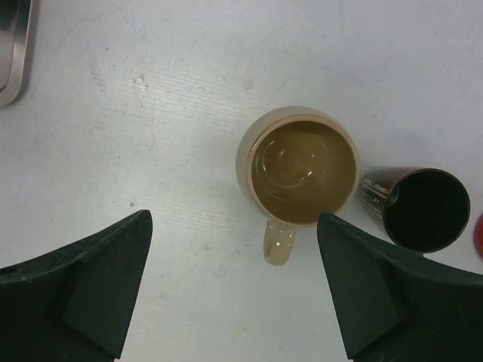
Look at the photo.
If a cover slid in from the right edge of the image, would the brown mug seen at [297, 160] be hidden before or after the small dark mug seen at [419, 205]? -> after
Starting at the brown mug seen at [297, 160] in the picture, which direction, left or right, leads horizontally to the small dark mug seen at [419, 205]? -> right
